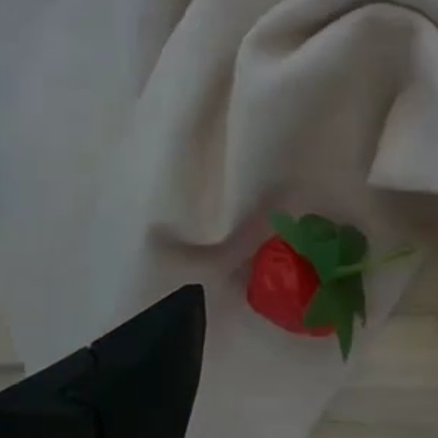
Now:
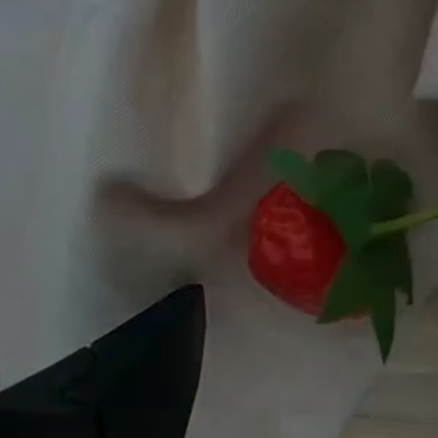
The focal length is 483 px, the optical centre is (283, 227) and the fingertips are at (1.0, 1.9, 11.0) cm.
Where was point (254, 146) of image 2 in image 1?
[257, 208]
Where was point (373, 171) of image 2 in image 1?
[340, 231]
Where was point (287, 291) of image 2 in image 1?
[275, 314]
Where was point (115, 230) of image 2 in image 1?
[155, 264]
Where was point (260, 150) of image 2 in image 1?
[262, 213]
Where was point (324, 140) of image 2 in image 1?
[305, 208]
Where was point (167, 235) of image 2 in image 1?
[189, 268]
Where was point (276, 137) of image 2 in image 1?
[274, 205]
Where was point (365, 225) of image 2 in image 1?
[333, 267]
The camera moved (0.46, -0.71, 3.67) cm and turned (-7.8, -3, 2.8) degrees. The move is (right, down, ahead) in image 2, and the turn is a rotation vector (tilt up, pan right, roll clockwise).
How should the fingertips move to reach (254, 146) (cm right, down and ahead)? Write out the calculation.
Match in image 1: (257, 208)
Lens distortion: small
Corrected for the turn = (257, 208) rotated by (7.8, 3, -2.8) degrees = (280, 142)
Parallax in x = 280 - 254 = 26 px
Pixels from centre = 280 - 283 = -3 px
Depth = (focal length * move right - pixels from centre * move ahead) / parallax = (483 * 0.46 - (-3) * 3.67) / 26 = (222.18 - (-11.01)) / 26 = 233.19 / 26 = 9.0 cm
Right of the camera = (x - centre x) * depth / focal length = (254 - 283) * 9.0 / 483 = -0.5 cm
Down from the camera = (y - centre y) * depth / focal length = (146 - 227) * 9.0 / 483 = -1.5 cm
Offset = (right, down, depth) - fingertips = (-0.5, -1.5, 9.0) - (1.0, 1.9, 11.0) = (-1.5, -3.4, -2.0) cm
Would the fingertips close on that exact spot? no
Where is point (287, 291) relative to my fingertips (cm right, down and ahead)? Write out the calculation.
Match in image 1: (275, 314)
Lens distortion: small
Corrected for the turn = (275, 314) rotated by (7.8, 3, -2.8) degrees = (303, 247)
Parallax in y = 247 - 291 = -44 px
Pixels from centre = 247 - 227 = 20 px
Depth = (focal length * move down - pixels from centre * move ahead) / parallax = (483 * (-0.71) - 20 * 3.67) / (-44) = (-342.93 - 73.4) / (-44) = -416.33 / (-44) = 9.5 cm
Right of the camera = (x - centre x) * depth / focal length = (287 - 283) * 9.5 / 483 = 0.1 cm
Down from the camera = (y - centre y) * depth / focal length = (291 - 227) * 9.5 / 483 = 1.3 cm
Offset = (right, down, depth) - fingertips = (0.1, 1.3, 9.5) - (1.0, 1.9, 11.0) = (-0.9, -0.6, -1.5) cm
Would the fingertips close on that exact spot? maybe
